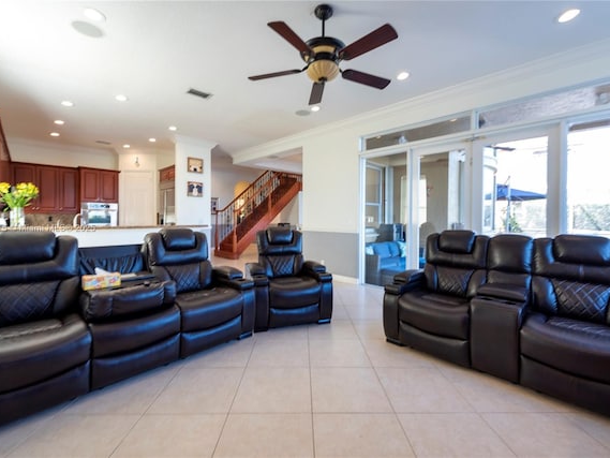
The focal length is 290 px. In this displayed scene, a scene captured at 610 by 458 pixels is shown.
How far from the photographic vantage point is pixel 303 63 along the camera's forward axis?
3413mm

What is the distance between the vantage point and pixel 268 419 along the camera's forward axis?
1.80 metres

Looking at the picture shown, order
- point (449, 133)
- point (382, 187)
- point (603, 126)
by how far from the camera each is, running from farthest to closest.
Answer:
point (382, 187)
point (449, 133)
point (603, 126)

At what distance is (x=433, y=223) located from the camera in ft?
15.1

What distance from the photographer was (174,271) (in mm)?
3043

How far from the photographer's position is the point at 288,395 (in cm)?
205

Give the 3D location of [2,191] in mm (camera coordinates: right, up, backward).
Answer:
(-3181, 394, -2979)

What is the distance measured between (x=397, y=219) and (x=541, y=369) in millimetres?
3310

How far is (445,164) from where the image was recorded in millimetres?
4454

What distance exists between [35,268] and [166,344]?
47.8 inches

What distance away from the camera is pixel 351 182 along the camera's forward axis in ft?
17.8

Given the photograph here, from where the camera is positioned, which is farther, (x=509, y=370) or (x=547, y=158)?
(x=547, y=158)

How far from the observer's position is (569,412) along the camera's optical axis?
6.24ft

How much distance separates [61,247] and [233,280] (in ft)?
4.97

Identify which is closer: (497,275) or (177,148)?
(497,275)

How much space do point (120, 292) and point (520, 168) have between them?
4.71 m

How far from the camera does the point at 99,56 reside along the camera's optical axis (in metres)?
3.22

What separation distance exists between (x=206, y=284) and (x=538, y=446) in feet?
9.60

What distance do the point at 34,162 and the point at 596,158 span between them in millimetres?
10469

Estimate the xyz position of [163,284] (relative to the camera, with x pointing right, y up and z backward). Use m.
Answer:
(-1.22, -0.48, -2.45)

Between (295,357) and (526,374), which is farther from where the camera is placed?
(295,357)

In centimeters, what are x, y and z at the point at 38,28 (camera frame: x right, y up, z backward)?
(-257, 193, -273)

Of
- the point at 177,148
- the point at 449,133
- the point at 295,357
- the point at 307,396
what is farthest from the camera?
the point at 177,148
